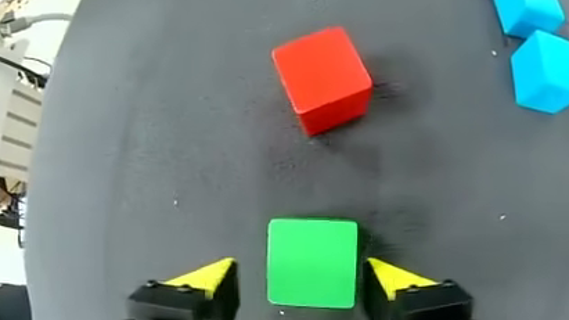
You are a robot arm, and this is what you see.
- Hey, how wide's the green cube, in centimeters?
- 3 centimeters.
- Compare the depth of the worktop and the green cube. Which is farther?
- The worktop.
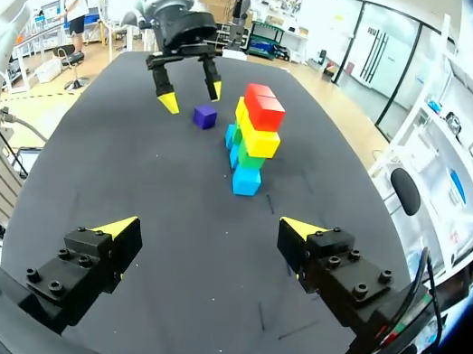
- Hey, how wide's the purple cube, in centimeters?
- 4 centimeters.
